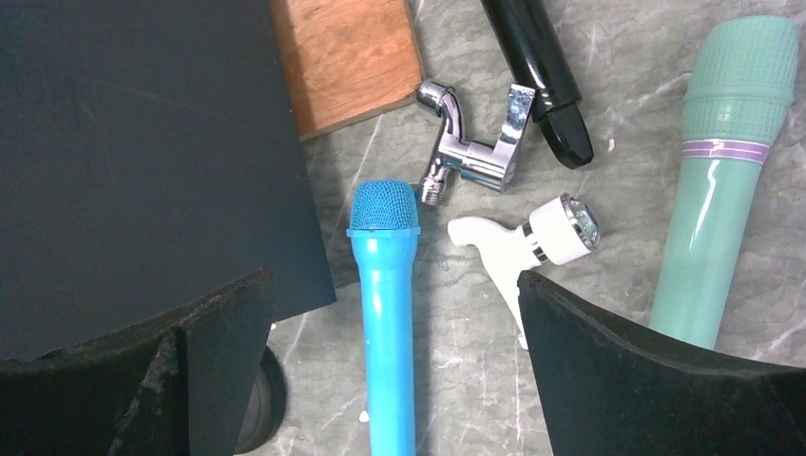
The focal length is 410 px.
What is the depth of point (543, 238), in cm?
24.0
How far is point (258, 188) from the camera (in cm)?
26.4
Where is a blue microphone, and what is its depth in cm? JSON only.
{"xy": [385, 284], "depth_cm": 27.0}
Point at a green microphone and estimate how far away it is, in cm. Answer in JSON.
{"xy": [722, 218], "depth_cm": 20.8}
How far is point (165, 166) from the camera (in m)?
0.23
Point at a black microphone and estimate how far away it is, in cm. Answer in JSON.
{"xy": [537, 57], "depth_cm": 24.1}
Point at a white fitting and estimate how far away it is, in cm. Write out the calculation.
Pixel: (517, 248)
Edges: (493, 281), (591, 217)
Span in the image = √((591 − 493)² + (281 − 217)²) = 117 px
Physical span ≈ 7.2 cm
Distance = focal length × physical span ÷ span in the image = 410 × 7.2 ÷ 117 = 25.2 cm
